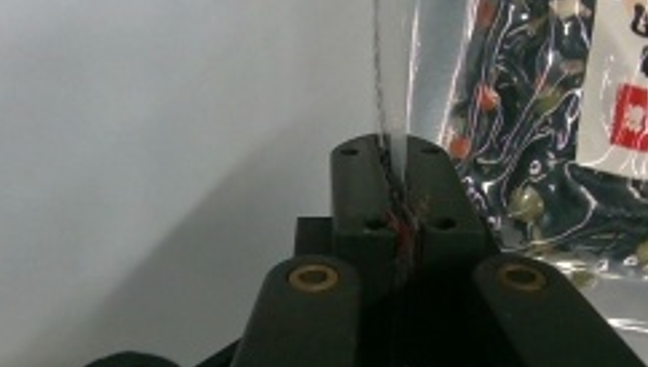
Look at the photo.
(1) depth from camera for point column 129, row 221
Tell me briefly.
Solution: Somewhere near 12.7 cm.
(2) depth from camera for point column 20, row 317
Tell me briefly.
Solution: Somewhere near 11.9 cm.
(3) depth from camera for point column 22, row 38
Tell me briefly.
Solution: Somewhere near 13.1 cm.
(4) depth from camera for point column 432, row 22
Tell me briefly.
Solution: Somewhere near 13.2 cm.
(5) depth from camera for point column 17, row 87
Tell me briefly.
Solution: Somewhere near 12.9 cm.
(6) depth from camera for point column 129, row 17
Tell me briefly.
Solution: Somewhere near 13.7 cm.
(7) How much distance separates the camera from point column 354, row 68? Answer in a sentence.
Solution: It's about 14.6 cm away.
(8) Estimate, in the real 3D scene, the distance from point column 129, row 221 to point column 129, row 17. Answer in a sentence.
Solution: The distance is about 4.9 cm.
